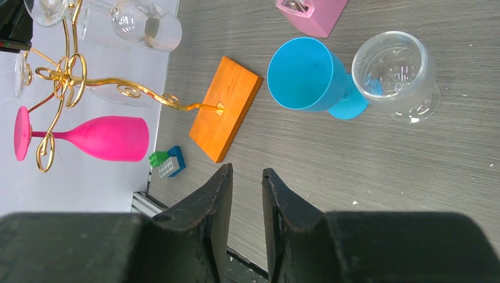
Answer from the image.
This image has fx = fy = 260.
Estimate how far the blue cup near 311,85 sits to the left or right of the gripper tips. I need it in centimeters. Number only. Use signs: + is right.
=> 9.0
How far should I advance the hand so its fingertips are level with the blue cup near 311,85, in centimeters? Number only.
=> 21.6
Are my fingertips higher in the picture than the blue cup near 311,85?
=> no
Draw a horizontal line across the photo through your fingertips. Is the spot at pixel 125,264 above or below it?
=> below
